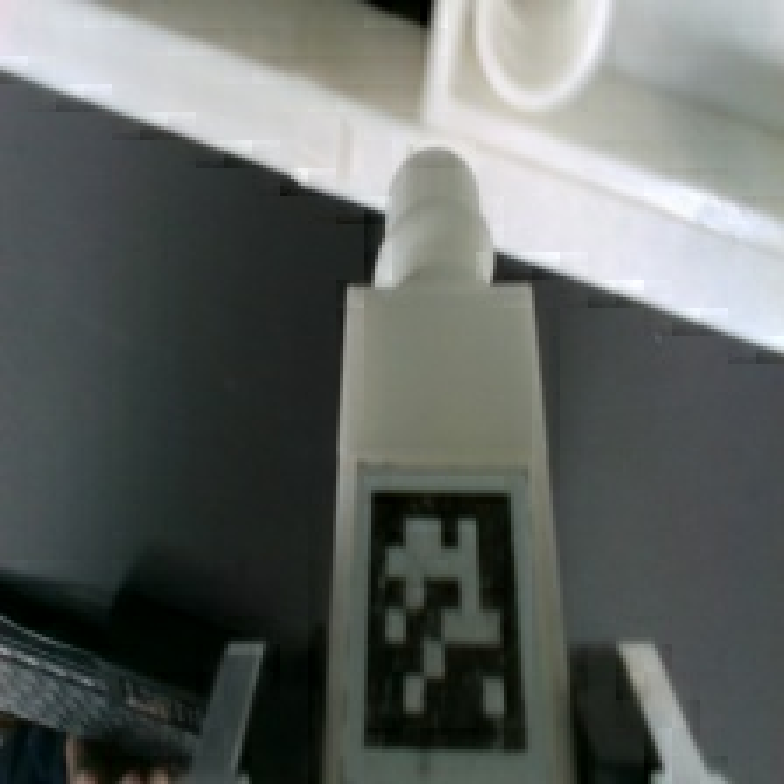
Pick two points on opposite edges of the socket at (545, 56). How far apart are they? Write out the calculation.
True size ~ 3.1 cm
Edge pixels: (477, 56), (596, 56)
Size in the image = 596 - 477 = 119 px
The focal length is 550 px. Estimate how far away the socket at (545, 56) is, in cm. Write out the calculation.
Distance from the camera = focal length * true size / size in the image = 550 * 3.1 / 119 = 14.3 cm
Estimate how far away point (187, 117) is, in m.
0.165
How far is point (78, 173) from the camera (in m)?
0.223
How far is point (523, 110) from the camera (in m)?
0.159
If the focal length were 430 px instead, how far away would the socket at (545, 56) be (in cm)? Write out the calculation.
Distance from the camera = focal length * true size / size in the image = 430 * 3.1 / 119 = 11.2 cm
